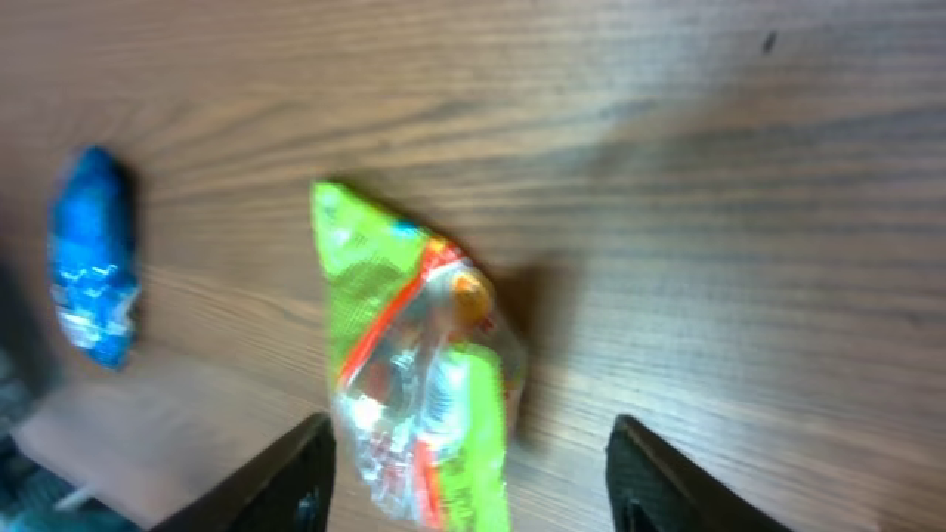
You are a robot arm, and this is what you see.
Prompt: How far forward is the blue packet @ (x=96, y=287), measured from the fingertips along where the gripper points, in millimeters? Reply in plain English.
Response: Ignoring sideways offset, the blue packet @ (x=96, y=287) is ahead of the fingertips along the gripper's pointing direction by 240 millimeters.

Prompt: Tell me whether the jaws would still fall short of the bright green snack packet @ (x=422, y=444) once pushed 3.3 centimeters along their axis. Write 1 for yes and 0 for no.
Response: 1

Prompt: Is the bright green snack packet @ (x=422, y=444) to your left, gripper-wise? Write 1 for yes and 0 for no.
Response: 1

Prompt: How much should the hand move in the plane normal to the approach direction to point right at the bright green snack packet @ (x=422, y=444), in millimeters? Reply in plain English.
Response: The alignment correction needed for the bright green snack packet @ (x=422, y=444) in the end effector's frame is 18 millimeters left and 69 millimeters down.

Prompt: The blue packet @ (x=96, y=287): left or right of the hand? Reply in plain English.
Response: The lateral correction needed for the blue packet @ (x=96, y=287) is to the left.

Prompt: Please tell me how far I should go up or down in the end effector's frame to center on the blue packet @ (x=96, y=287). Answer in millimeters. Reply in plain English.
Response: The gripper's vertical error to the blue packet @ (x=96, y=287), expressed in its own frame, is 91 millimeters down.

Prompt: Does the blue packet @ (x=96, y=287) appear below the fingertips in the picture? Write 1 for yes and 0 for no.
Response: 0.

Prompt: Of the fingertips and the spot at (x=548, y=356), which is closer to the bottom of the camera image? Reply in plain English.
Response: The fingertips are closer to the bottom edge than the spot at (x=548, y=356).

